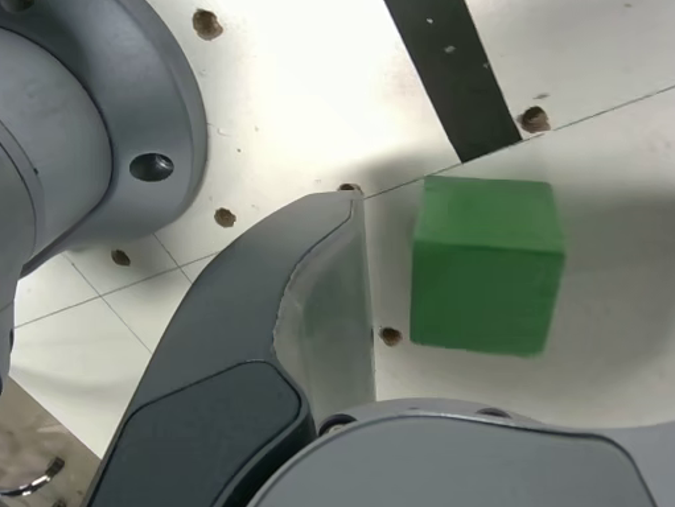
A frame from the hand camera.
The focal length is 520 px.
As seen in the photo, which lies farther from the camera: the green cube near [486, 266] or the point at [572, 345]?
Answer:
The point at [572, 345].
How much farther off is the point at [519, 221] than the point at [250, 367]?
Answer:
6.9 cm.
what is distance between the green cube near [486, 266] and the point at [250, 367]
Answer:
8.2 cm.
